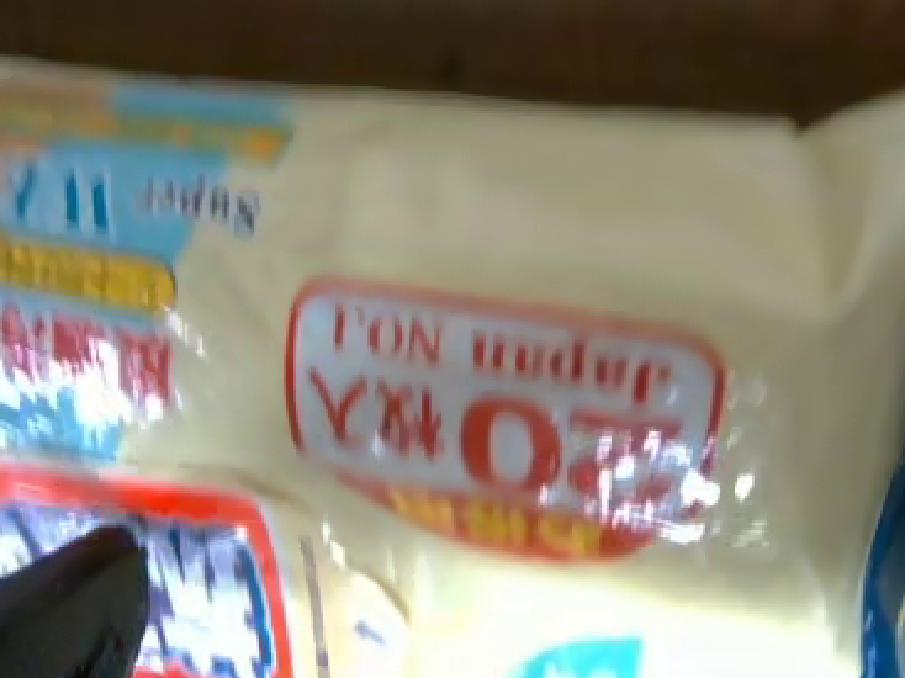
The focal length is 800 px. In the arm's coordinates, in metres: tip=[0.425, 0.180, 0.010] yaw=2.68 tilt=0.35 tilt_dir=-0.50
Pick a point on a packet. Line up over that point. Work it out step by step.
Packet: at (541, 393)
Going straight down, the gripper lands at: (523, 571)
Error right in the image ≈ 0.006 m
Error up in the image ≈ 0.031 m
Image right, in the arm's axes = (cos(yaw), sin(yaw)) = (cos(2.68), sin(2.68)) = (-0.895, 0.445)
Image up, in the arm's axes = (-sin(yaw), cos(yaw)) = (-0.445, -0.895)
Move = error right · image right + error up · image up = 0.006 · (-0.895, 0.445) + 0.031 · (-0.445, -0.895) = (-0.019, -0.025) m
New position = tip + move = (0.425, 0.180) + (-0.019, -0.025) = (0.406, 0.155) m
Distance to move = √((-0.019)² + (-0.025)²) = 0.031 m
Lined up before moving (within 0.02 m)? 0.031 ≥ 0.02, so no
